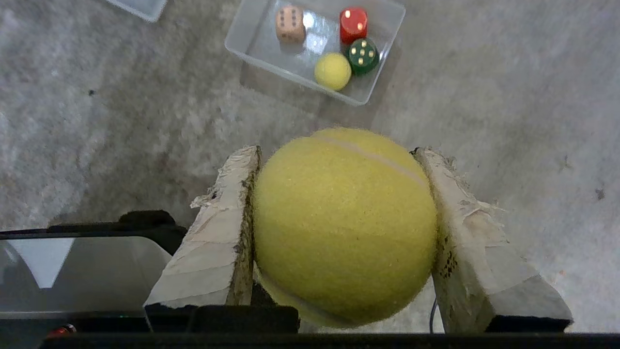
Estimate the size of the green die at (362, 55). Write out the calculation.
Physical size ≈ 5.7 cm
Edge pixels: (357, 39), (368, 71)
Apparent size = √((368 − 357)² + (71 − 39)²) = 34 px
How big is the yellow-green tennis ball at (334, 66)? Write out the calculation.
Physical size ≈ 6.0 cm
Edge pixels: (326, 87), (340, 54)
Apparent size = √((340 − 326)² + (87 − 54)²) = 36 px
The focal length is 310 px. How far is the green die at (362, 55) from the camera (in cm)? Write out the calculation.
Depth = focal length × physical size ÷ apparent size = 310 × 5.7 ÷ 34 = 52.0 cm
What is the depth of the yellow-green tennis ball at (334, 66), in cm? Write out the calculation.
Depth = focal length × physical size ÷ apparent size = 310 × 6.0 ÷ 36 = 51.7 cm
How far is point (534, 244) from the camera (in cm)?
57.5
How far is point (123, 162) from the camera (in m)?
0.615
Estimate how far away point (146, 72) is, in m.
0.609
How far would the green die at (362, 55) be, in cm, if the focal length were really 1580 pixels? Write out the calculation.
Depth = focal length × physical size ÷ apparent size = 1580 × 5.7 ÷ 34 = 264.9 cm
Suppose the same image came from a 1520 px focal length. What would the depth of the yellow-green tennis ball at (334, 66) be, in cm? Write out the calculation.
Depth = focal length × physical size ÷ apparent size = 1520 × 6.0 ÷ 36 = 253.3 cm
